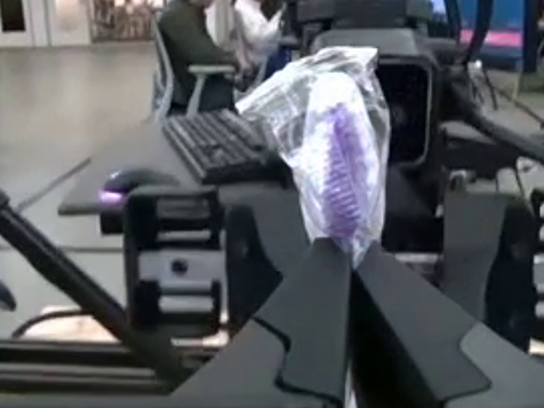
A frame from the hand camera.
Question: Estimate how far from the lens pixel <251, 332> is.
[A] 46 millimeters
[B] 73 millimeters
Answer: [B] 73 millimeters

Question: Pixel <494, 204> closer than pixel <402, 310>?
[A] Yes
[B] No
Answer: [B] No

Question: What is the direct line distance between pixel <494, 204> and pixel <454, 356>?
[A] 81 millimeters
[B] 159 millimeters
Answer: [B] 159 millimeters

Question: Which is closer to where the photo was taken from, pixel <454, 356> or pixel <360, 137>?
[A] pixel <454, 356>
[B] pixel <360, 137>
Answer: [A] pixel <454, 356>

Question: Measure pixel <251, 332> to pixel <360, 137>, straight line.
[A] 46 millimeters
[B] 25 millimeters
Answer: [A] 46 millimeters

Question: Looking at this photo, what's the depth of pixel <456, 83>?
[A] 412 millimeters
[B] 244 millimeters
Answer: [B] 244 millimeters

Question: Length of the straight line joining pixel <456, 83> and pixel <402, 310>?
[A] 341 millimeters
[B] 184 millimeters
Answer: [B] 184 millimeters

